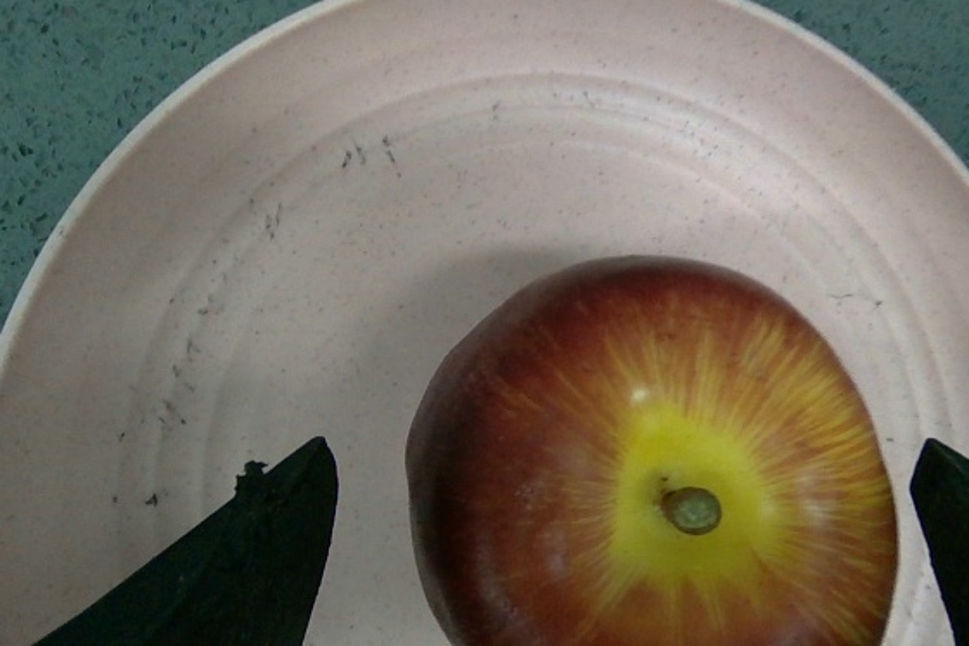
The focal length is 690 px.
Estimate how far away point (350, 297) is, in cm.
15.4
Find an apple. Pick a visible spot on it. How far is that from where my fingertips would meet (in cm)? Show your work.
Where the fingertips would meet: at (623, 463), depth ≈ 10.2 cm
Apple: at (654, 516), depth ≈ 8.9 cm
Ahead = object depth - fingertip depth = 8.9 - 10.2 = -1.3 cm
Right of the fingertips ≈ 0.3 cm
Down from the fingertips ≈ 0.5 cm
Total distance = √(ahead² + right² + down²) = √((-1.3)² + 0.3² + 0.5²) = 1.4 cm
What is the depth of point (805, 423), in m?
0.093
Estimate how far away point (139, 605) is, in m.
0.067
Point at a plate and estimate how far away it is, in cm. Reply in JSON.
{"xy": [255, 284], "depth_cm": 14.8}
